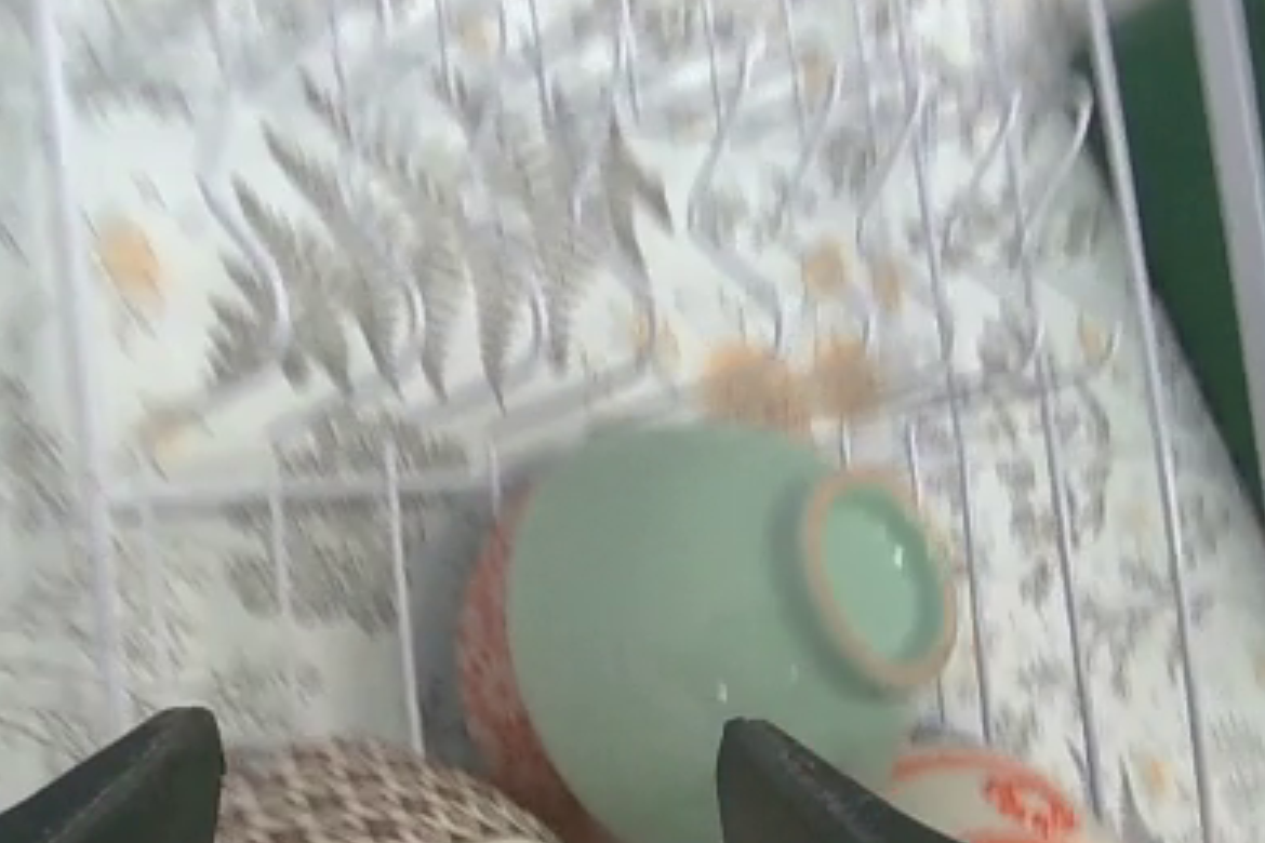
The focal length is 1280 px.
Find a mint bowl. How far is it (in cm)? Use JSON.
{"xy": [711, 633], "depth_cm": 27.7}
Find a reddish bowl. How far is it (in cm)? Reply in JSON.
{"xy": [497, 676], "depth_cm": 30.4}
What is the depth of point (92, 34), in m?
0.32
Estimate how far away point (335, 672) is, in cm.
33.1
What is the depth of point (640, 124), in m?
0.39
